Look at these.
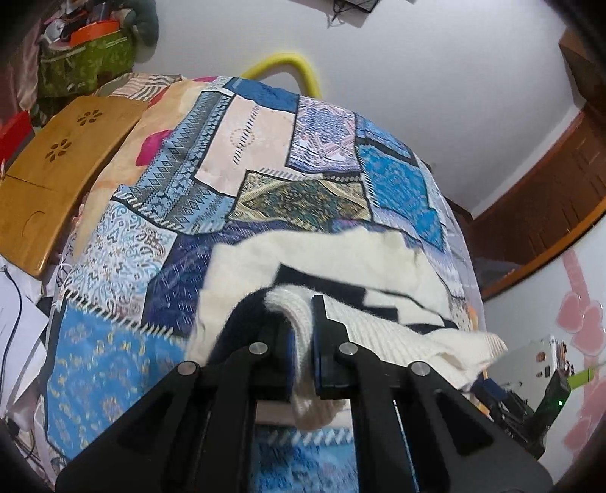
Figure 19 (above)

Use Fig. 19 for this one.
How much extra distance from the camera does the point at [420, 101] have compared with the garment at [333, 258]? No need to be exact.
Approximately 89cm.

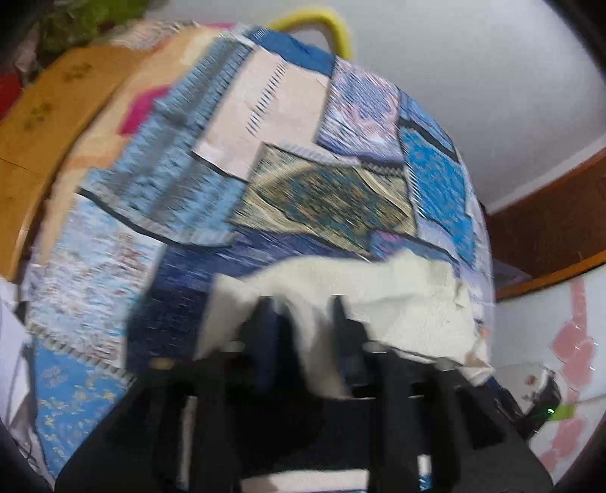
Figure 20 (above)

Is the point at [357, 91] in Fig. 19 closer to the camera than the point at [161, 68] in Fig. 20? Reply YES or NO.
NO.

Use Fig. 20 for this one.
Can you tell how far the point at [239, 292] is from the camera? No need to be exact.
Approximately 16cm.

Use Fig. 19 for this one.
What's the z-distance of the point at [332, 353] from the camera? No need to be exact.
Approximately 8cm.

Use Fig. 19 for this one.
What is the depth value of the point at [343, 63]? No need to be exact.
Approximately 102cm.

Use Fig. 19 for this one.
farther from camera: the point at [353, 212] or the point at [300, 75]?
The point at [300, 75].

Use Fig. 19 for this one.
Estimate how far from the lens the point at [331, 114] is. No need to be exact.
Approximately 57cm.

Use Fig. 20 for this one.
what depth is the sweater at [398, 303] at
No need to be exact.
Approximately 20cm.

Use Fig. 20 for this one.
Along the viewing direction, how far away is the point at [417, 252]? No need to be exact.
Approximately 29cm.

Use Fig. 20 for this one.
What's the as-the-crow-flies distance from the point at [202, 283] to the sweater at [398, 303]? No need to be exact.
Approximately 18cm.

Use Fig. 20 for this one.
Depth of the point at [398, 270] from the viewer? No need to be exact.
Approximately 23cm.

